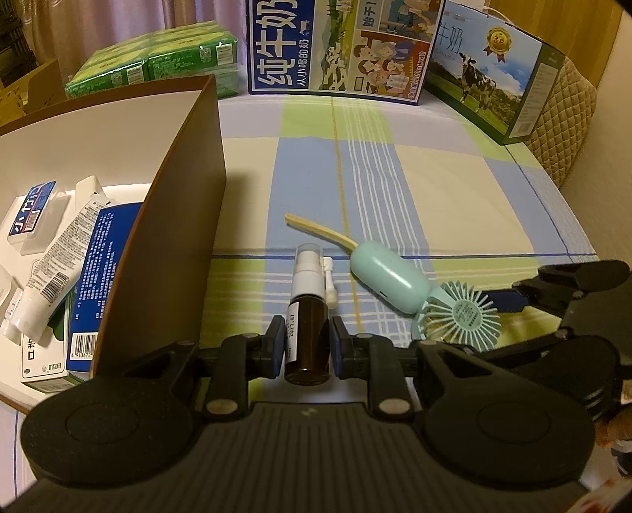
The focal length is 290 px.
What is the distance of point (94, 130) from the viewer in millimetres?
215

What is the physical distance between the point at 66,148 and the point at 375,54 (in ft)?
1.406

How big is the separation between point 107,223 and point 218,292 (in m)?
0.100

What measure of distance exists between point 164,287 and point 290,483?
0.386 feet

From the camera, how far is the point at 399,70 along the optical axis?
0.384 metres

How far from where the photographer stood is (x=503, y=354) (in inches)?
4.69

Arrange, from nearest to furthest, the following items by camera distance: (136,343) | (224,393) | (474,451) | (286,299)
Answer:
1. (474,451)
2. (224,393)
3. (136,343)
4. (286,299)

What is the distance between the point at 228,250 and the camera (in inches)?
9.64

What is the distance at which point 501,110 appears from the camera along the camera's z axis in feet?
1.194

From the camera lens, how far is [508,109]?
13.77 inches

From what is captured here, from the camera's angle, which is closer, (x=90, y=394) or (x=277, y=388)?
(x=90, y=394)

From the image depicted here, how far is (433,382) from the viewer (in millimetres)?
73

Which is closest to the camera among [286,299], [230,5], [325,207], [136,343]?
[136,343]

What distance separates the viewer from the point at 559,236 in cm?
28.9

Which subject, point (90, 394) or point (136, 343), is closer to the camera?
point (90, 394)

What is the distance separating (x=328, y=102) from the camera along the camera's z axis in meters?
0.412

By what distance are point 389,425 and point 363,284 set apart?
0.602 feet

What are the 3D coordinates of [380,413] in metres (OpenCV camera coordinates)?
(0.016, 0.037, 0.058)

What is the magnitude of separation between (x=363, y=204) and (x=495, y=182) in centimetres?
20.9

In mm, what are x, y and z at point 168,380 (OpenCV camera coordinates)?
(-37, 34, 66)

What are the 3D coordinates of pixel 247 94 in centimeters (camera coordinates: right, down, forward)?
(-9.9, -24.8, 41.6)

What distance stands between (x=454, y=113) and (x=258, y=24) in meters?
0.362

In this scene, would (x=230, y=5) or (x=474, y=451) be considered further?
(x=230, y=5)
